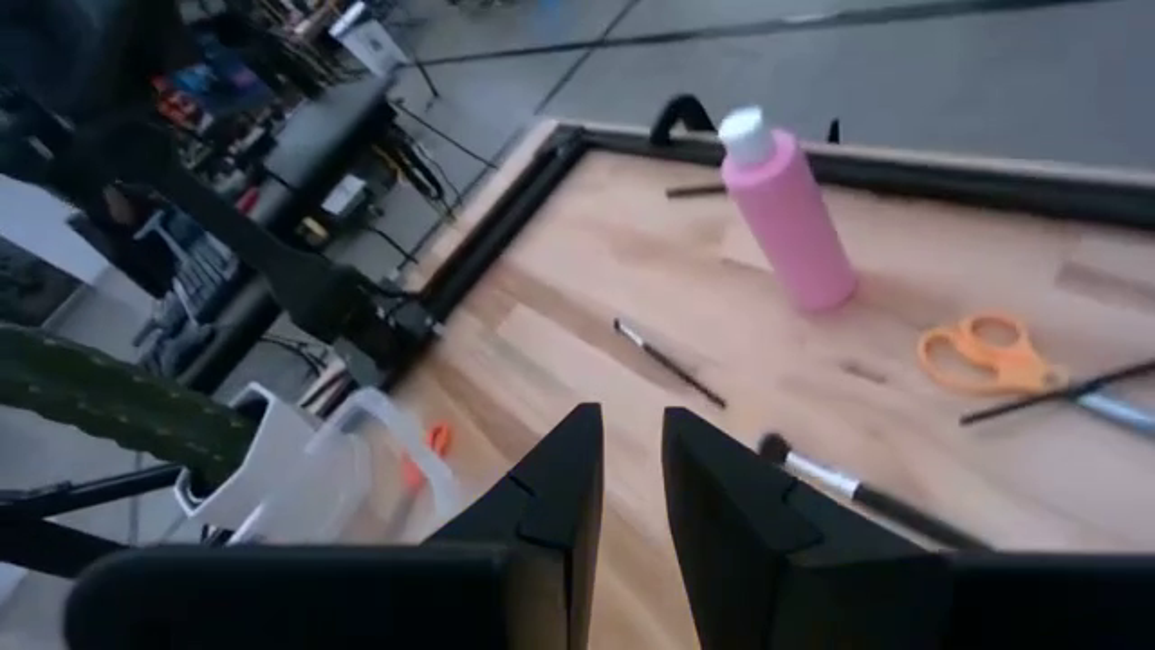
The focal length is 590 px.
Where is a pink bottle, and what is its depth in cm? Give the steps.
Position in the image: (787, 213)
Edges: (749, 225), (821, 190)
Apparent size = sqrt((821 - 749)^2 + (225 - 190)^2) = 80 px
Physical size: about 4.9 cm
Distance = focal length * physical size / apparent size = 590 * 4.9 / 80 = 36.1 cm
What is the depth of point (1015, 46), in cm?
162.9
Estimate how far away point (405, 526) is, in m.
0.567
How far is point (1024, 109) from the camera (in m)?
1.492
